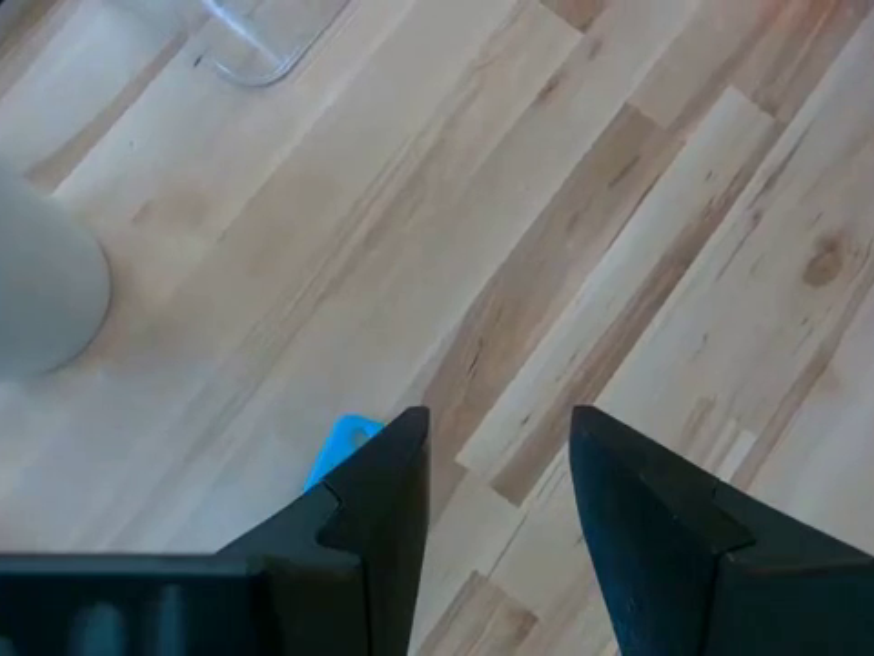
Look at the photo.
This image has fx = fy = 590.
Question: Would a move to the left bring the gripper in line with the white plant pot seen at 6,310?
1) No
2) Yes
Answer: 2) Yes

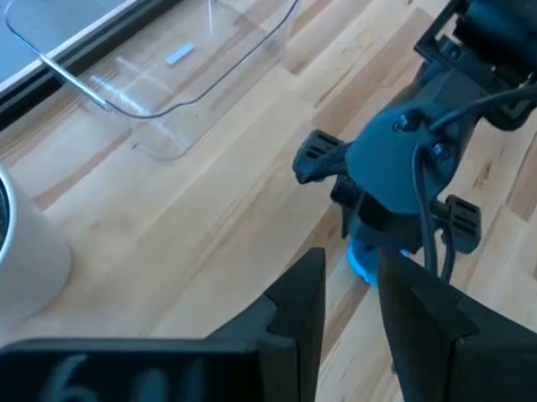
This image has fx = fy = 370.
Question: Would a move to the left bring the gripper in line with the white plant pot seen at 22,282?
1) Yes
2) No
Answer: 1) Yes

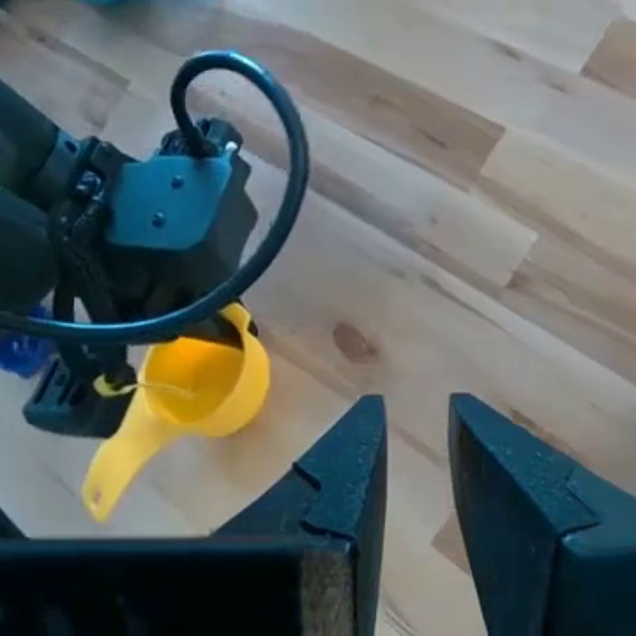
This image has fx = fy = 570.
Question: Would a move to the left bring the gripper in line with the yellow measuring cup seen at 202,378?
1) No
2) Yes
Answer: 2) Yes

